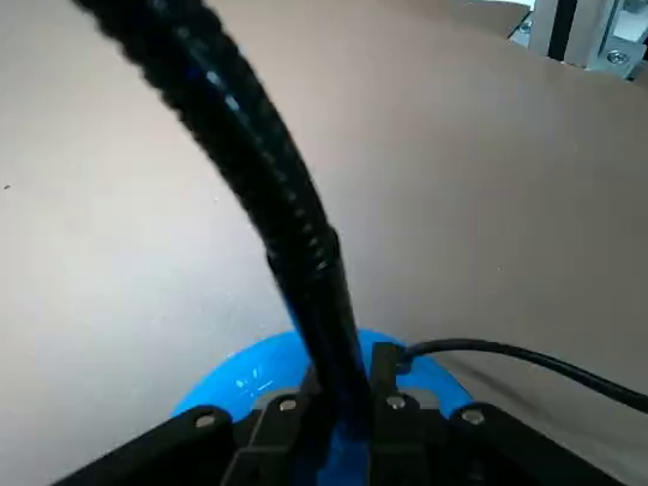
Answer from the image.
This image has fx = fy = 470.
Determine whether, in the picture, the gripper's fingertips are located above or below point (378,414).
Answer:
above
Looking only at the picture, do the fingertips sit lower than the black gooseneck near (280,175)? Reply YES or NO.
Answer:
YES
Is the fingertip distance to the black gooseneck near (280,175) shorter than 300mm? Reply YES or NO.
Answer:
YES
